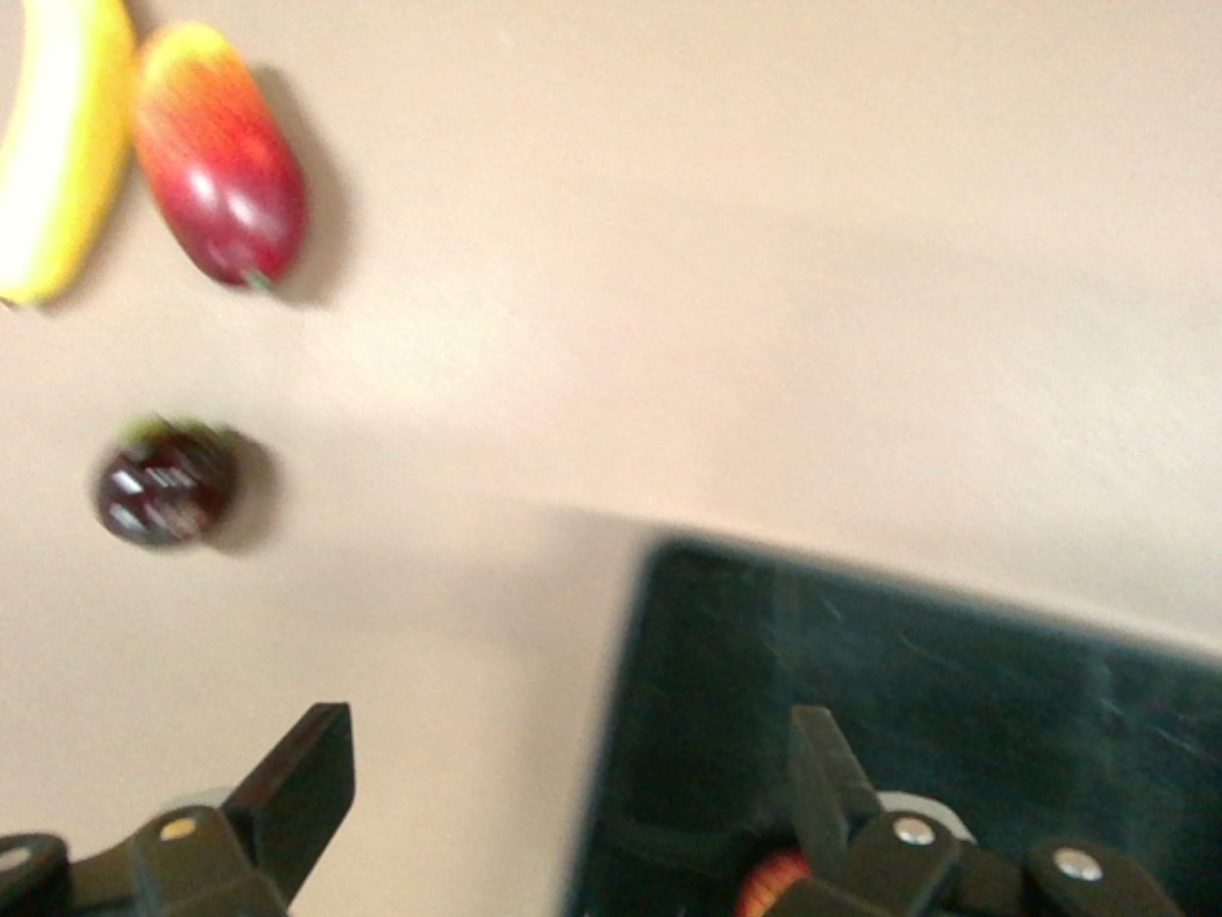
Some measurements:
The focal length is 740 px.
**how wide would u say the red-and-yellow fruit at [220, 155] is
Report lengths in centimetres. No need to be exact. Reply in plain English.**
Edge to edge, the red-and-yellow fruit at [220, 155] spans 6 cm.

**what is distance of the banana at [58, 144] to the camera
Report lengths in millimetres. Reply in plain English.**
The depth of the banana at [58, 144] is 361 mm.

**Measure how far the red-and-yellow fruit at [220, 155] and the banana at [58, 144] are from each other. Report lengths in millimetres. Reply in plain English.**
From the red-and-yellow fruit at [220, 155] to the banana at [58, 144] it is 115 mm.

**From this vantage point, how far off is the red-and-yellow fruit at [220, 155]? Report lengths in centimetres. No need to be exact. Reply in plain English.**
The red-and-yellow fruit at [220, 155] lies at roughly 32 cm from the camera.

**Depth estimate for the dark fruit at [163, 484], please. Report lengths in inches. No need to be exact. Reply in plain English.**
In camera coordinates, the dark fruit at [163, 484] has a depth of 13 in.

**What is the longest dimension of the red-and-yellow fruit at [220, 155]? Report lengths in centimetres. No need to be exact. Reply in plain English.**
The estimated length of the red-and-yellow fruit at [220, 155] is 12 cm.

